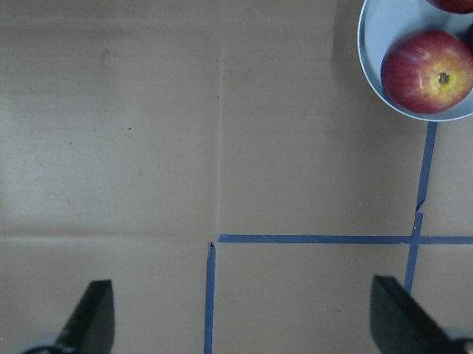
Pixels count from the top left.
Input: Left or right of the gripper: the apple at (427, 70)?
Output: right
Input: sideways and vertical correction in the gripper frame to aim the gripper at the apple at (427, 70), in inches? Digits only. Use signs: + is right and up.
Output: (7.2, 3.7)
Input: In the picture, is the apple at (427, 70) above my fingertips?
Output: Yes
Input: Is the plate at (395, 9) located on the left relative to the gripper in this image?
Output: No
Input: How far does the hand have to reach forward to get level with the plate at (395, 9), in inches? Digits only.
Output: 11.1
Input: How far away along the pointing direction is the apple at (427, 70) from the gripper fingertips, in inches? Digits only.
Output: 9.0
